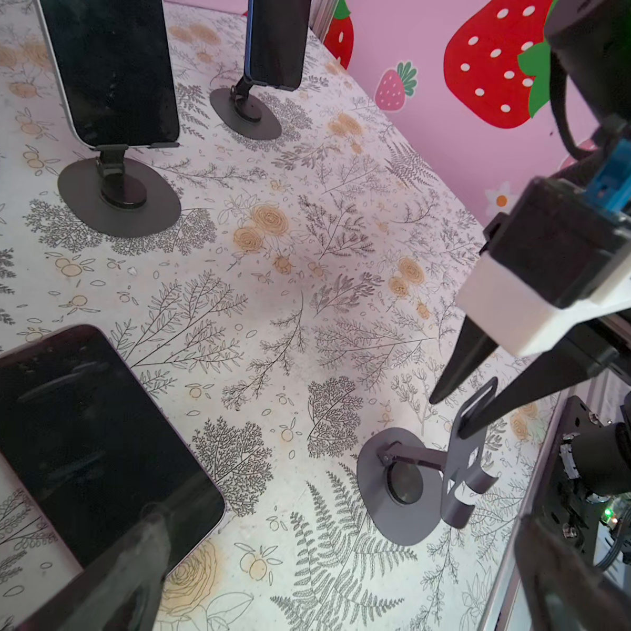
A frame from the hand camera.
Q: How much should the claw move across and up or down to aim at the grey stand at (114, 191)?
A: 18.2 cm to the left and 5.4 cm up.
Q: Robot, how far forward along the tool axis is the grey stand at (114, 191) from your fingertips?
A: 24.4 cm.
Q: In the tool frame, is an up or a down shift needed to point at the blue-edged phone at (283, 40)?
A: Up.
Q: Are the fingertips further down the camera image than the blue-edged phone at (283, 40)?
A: Yes.
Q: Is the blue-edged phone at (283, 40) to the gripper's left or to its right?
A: Left.
